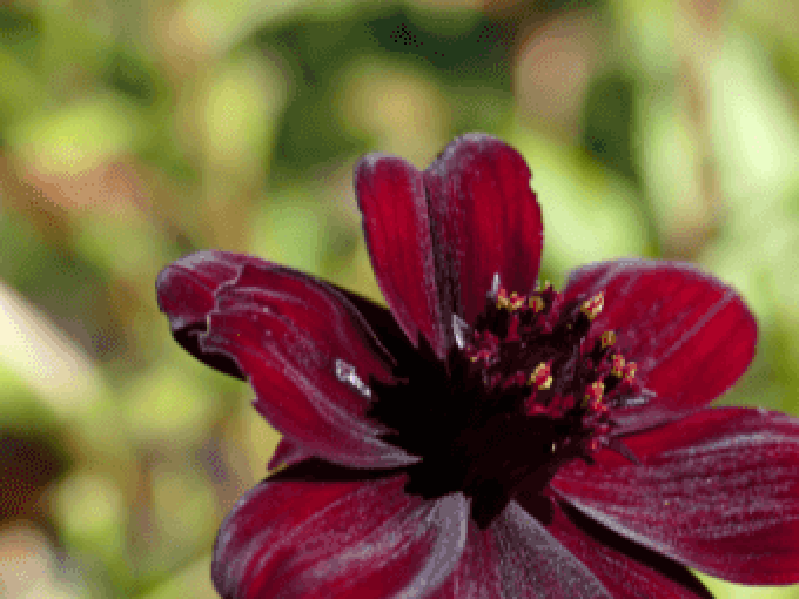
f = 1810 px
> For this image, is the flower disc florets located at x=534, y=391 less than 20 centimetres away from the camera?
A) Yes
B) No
A
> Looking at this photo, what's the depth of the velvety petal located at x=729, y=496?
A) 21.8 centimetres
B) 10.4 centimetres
B
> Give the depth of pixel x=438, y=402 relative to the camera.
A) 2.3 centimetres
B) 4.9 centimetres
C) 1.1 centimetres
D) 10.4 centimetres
D
